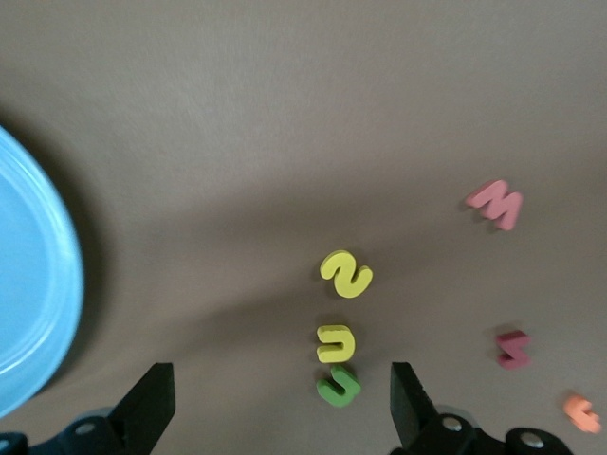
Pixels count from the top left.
forward reach from the fingertips to the blue plate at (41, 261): 0.041m
Vertical end effector aim correction toward the blue plate (wrist cam): up
gripper lateral delta to the blue plate: 0.137m left
